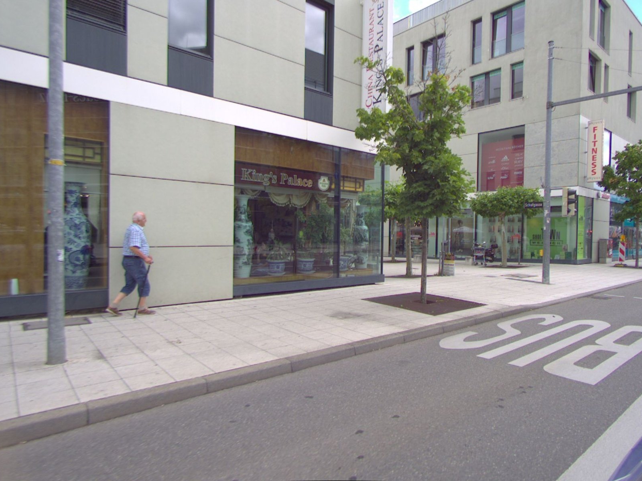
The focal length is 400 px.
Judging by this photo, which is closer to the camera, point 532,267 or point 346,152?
point 346,152

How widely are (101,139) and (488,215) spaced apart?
20.3 m

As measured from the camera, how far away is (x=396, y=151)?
301 inches

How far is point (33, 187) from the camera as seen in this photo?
6.61m

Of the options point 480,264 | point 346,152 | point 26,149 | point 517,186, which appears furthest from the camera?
point 480,264

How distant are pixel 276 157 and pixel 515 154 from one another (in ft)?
64.9

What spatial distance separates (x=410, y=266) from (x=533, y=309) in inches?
480

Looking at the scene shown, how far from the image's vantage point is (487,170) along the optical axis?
25288 mm

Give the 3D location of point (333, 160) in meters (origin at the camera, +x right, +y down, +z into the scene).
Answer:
(0.34, -2.01, 10.44)

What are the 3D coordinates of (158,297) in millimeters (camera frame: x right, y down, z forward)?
(-3039, 1033, 7616)

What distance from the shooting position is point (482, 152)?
25460 millimetres

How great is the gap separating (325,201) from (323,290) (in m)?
2.40

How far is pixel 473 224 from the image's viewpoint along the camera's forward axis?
26425 millimetres

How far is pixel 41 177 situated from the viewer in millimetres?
6667

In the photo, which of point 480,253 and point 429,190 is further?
point 480,253

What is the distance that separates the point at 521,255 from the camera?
21.2 metres

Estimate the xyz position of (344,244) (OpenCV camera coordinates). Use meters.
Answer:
(0.72, 0.13, 12.18)

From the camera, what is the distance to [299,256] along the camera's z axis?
33.1ft

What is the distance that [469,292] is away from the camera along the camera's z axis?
32.8 ft

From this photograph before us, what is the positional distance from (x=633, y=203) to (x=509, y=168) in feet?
22.1

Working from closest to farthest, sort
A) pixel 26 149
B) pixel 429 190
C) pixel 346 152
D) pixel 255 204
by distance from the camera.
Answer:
pixel 26 149 < pixel 429 190 < pixel 346 152 < pixel 255 204

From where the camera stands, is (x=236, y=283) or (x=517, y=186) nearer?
(x=236, y=283)

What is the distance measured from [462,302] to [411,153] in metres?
3.25
